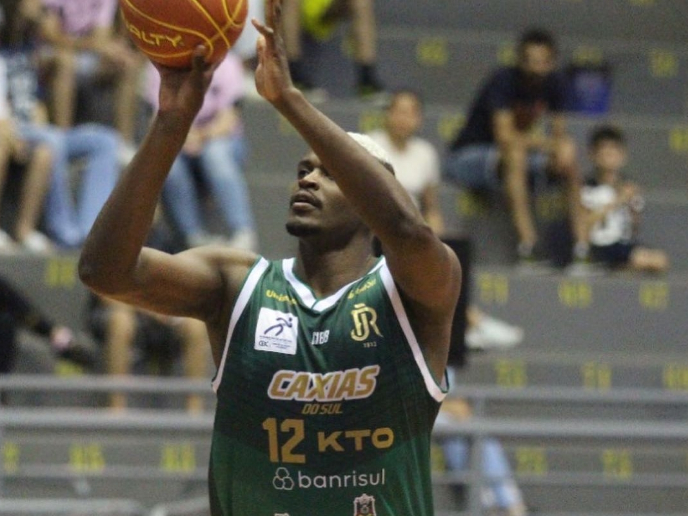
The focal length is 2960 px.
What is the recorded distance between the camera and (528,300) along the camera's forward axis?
19634 mm

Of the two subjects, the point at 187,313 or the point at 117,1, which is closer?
the point at 187,313

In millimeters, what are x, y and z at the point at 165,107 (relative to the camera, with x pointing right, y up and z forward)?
(-407, 342, 6751)

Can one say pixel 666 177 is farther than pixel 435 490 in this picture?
Yes

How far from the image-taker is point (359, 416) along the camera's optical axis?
7.22 metres

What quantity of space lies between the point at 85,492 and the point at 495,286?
4.27 metres

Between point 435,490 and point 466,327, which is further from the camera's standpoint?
point 435,490

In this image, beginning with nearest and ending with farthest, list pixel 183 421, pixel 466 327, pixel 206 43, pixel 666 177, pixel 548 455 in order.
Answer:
pixel 206 43 < pixel 466 327 < pixel 183 421 < pixel 548 455 < pixel 666 177

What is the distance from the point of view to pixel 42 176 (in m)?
18.2

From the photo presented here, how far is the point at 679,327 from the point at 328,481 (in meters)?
13.2

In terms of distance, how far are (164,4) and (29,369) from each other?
431 inches

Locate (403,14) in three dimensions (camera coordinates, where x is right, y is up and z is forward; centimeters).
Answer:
(49, 199, 2422)

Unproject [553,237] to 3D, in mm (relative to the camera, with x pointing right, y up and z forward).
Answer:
(1458, 145, 20651)

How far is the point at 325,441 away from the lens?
7211 mm

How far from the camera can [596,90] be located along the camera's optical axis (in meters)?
22.7

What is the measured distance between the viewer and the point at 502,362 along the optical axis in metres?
18.7

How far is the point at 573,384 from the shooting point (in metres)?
18.9

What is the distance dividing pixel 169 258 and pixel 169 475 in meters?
8.16

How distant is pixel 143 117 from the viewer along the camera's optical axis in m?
20.4

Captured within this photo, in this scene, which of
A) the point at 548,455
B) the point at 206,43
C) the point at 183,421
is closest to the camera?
the point at 206,43

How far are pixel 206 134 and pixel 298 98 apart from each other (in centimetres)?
1231

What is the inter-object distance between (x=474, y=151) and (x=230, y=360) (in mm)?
12924

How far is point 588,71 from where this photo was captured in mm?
22638
